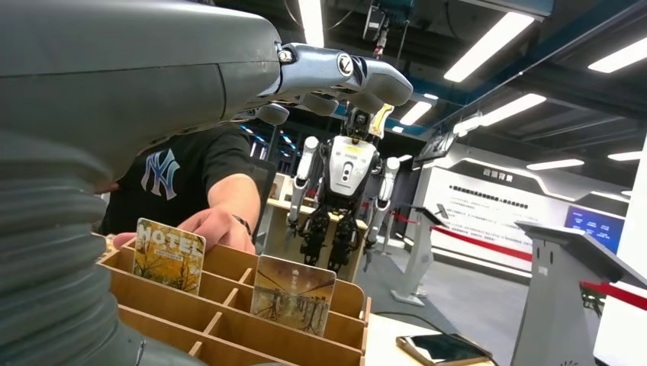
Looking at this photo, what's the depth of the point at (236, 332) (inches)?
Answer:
9.0
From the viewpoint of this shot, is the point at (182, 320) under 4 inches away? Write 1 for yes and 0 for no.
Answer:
0
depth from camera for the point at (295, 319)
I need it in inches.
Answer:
9.4
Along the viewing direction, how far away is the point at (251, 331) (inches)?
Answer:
9.0
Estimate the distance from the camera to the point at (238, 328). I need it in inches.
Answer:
9.0
